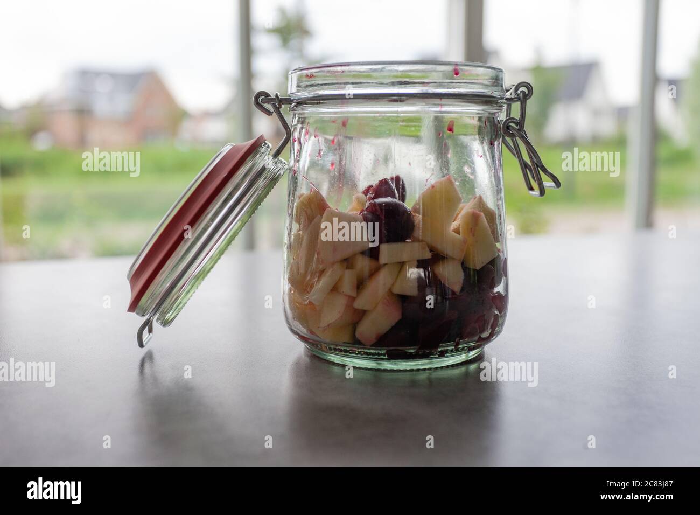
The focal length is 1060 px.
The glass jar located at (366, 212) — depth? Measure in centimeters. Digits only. 46.0
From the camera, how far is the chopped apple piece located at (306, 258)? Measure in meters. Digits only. 0.478
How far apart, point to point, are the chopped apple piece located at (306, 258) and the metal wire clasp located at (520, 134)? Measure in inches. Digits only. 4.5
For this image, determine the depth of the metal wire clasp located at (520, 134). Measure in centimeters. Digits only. 48.9
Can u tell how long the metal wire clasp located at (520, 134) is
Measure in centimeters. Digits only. 5.3
